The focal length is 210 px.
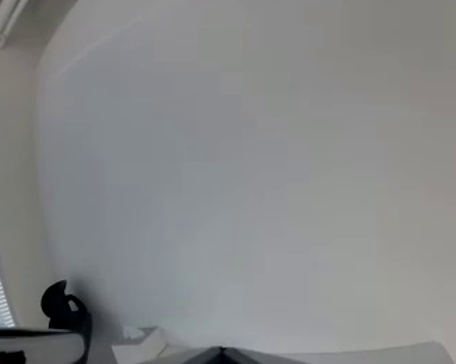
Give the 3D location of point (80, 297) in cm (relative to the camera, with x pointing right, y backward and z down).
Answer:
(-68.1, -72.8, 48.0)

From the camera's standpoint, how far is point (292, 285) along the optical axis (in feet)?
1.22

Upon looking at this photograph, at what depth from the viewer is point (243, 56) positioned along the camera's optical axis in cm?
46.7

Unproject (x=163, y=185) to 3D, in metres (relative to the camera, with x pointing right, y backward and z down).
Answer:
(-0.163, -0.534, 0.006)

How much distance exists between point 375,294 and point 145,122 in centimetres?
67.8

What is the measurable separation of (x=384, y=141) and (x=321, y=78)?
16.2 centimetres

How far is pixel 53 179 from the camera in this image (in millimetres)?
855

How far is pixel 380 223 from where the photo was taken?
319mm

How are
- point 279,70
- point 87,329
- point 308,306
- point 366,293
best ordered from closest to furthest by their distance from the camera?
point 366,293, point 308,306, point 279,70, point 87,329

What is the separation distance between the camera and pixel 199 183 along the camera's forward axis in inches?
19.12

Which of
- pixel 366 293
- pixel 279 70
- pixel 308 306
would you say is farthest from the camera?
pixel 279 70

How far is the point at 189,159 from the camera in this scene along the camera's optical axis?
505 millimetres

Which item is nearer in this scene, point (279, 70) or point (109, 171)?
point (279, 70)

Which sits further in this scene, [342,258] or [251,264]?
[251,264]

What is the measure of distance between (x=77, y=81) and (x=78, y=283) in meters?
0.88

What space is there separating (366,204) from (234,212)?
0.25 m

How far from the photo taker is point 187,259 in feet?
1.59

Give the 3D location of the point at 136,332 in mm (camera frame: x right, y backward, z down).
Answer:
(-269, -461, 411)

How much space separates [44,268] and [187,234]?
3.274 ft

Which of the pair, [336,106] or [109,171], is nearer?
[336,106]

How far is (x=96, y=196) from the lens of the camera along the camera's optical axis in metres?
0.67

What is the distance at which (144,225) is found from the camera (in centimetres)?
55.8

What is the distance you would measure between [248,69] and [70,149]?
2.517 ft
